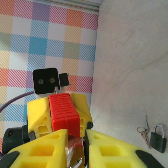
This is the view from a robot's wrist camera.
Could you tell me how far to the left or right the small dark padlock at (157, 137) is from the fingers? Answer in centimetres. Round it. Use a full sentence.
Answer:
The arm's lateral step to align the jaws with the small dark padlock at (157, 137) is 16 centimetres to the right.
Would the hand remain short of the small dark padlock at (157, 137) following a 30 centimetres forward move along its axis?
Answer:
no
